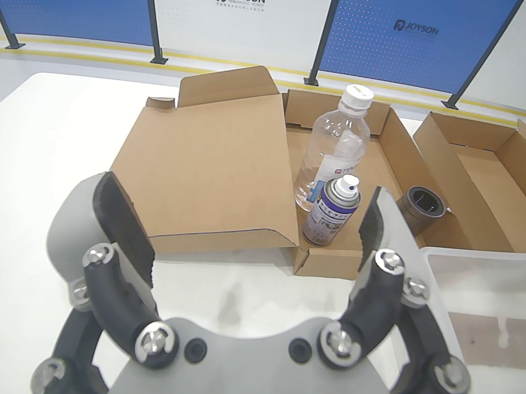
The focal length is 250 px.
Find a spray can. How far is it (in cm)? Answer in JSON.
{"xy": [333, 212], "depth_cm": 27.5}
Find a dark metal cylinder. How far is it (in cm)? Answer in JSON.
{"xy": [424, 202], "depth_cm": 32.4}
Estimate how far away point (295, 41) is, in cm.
214.4
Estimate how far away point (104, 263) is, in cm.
7.2
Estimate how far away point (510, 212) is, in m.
0.416
